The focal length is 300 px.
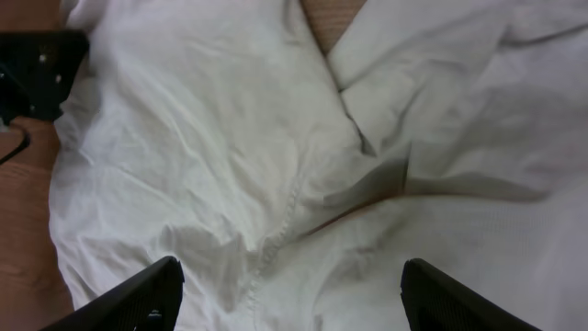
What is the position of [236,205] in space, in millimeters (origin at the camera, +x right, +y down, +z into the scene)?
(-54, 40, 293)

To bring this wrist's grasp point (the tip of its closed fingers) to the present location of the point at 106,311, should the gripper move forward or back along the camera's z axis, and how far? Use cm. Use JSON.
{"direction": "back", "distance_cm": 3.5}

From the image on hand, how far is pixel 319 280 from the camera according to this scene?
27.3 centimetres

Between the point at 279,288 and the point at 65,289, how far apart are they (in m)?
0.33

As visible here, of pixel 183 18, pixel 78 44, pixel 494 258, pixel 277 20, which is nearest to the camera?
pixel 494 258

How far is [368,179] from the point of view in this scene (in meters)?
0.24

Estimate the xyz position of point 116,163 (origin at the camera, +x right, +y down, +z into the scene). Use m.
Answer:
(-0.202, -0.001, 0.341)

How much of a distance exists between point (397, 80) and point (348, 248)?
5.69 inches

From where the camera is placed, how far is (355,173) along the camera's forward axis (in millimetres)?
248

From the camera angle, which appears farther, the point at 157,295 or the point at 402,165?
the point at 402,165

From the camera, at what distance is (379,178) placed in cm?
24.2

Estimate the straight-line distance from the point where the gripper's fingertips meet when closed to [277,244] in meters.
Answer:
0.19

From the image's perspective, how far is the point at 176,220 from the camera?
319 mm

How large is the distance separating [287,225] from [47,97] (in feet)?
0.85

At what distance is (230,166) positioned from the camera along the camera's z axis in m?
0.29

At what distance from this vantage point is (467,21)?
0.21 metres

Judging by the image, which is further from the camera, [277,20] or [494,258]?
[277,20]

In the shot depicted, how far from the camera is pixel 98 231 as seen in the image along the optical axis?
0.36 meters

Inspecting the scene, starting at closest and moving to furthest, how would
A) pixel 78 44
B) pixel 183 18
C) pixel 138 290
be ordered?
pixel 138 290 < pixel 183 18 < pixel 78 44

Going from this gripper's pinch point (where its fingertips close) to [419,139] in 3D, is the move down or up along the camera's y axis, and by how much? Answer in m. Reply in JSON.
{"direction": "up", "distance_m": 0.054}

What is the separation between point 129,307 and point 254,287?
0.25m

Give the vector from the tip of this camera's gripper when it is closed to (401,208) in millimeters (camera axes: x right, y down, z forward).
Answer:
(88, 0, 144)

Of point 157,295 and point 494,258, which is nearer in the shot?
point 157,295

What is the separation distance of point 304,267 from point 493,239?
0.507ft

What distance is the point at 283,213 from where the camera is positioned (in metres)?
0.28

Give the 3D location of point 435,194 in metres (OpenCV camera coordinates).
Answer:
(0.111, 0.023, 0.229)

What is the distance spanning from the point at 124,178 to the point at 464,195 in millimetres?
342
